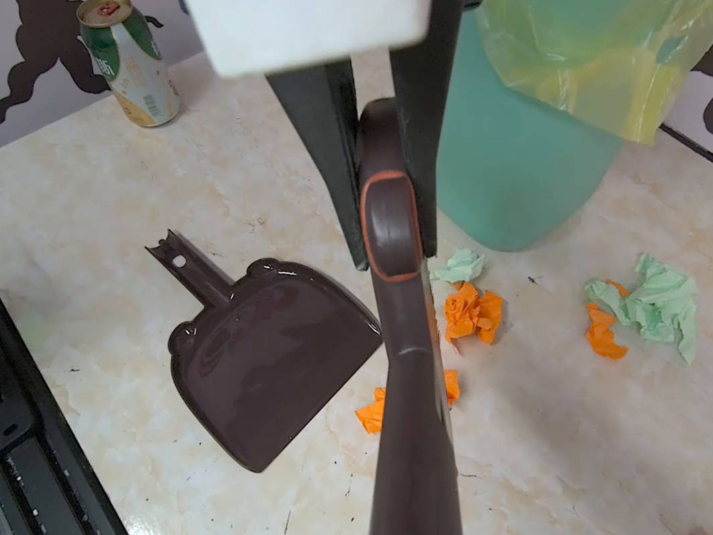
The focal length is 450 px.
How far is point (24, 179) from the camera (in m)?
0.509
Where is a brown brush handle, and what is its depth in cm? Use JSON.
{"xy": [411, 433], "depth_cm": 11.3}
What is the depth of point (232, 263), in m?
0.466
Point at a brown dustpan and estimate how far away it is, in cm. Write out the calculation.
Position in the image: (260, 362)
Edges: (177, 390), (296, 263)
Size in pixels = sqrt((296 - 177)^2 + (390 - 263)^2) = 174 px
Actual size: about 15.5 cm
Distance from the camera = focal length * actual size / size in pixels = 450 * 15.5 / 174 = 40.1 cm
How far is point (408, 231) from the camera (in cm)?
13.4
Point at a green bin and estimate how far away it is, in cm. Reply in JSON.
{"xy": [519, 152], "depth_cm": 37.0}
